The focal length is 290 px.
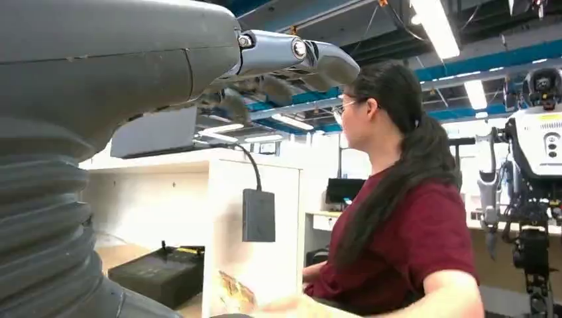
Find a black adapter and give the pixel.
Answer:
(259,215)

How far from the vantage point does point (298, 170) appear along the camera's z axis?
19.98 inches

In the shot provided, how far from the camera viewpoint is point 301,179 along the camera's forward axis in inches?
20.08

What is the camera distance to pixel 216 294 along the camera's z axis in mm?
387

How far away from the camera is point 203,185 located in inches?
28.78

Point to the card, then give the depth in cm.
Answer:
[233,289], 39.9 cm

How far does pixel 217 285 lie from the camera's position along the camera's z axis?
390 millimetres

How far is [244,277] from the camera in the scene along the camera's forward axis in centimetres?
42.3
